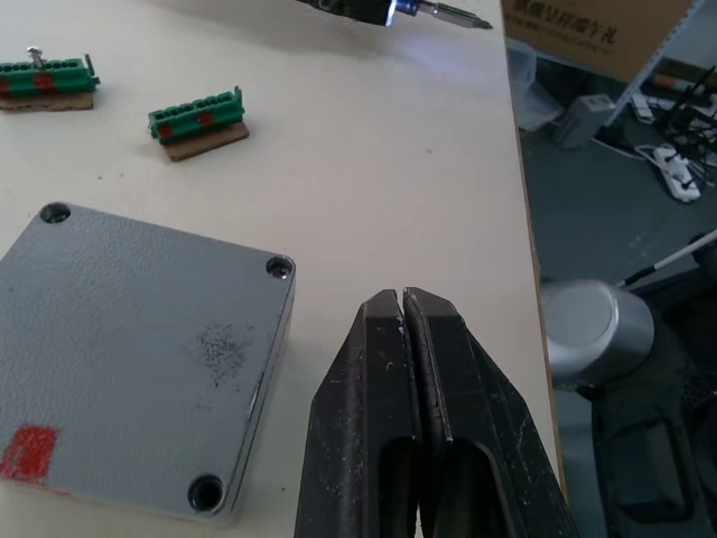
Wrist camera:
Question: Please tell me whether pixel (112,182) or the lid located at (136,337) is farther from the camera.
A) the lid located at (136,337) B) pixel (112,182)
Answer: B) pixel (112,182)

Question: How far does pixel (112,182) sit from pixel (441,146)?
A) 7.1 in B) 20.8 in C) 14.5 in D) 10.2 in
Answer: A) 7.1 in

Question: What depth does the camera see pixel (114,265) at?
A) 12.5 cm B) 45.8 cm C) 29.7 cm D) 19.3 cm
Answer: A) 12.5 cm

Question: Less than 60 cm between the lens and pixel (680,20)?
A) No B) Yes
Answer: A) No

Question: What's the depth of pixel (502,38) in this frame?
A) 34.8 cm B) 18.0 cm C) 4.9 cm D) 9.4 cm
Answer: A) 34.8 cm

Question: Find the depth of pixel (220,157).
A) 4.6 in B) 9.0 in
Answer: B) 9.0 in

